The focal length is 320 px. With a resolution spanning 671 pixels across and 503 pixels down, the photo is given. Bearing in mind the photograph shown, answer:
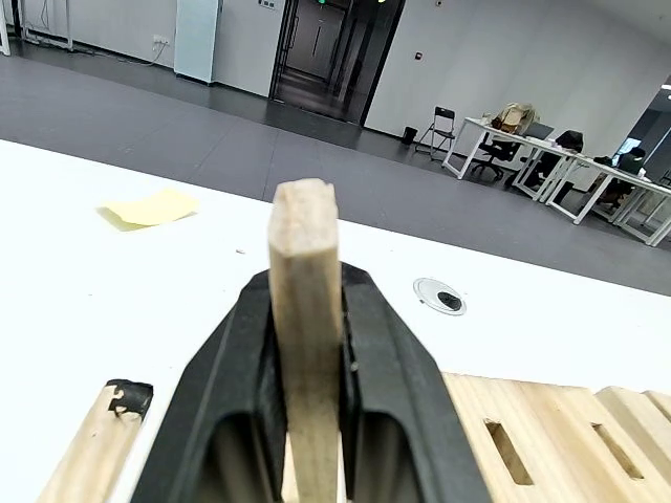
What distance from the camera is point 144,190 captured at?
365 mm

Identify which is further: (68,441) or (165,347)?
(165,347)

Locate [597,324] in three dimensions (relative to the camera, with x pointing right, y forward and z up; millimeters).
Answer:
(342, 404, -82)

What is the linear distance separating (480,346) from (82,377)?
0.312 m

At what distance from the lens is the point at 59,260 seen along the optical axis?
0.249m

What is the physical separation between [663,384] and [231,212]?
20.33 inches

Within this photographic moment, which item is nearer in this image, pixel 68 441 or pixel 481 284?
pixel 68 441

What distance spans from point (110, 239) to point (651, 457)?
0.446 metres

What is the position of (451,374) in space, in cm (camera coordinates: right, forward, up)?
(8.2, 21.0, -7.6)

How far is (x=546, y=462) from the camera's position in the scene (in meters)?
0.171

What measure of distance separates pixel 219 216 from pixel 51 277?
0.543 feet

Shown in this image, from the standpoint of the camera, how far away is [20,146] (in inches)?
14.43

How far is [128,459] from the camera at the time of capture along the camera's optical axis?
6.07 inches

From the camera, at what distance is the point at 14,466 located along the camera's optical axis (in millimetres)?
138

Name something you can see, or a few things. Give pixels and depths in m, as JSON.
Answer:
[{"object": "crossbar", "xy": [306, 241], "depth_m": 0.058}]

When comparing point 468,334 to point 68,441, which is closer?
point 68,441

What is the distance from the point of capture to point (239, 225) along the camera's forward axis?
1.182ft

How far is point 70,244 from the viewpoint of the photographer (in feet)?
0.874
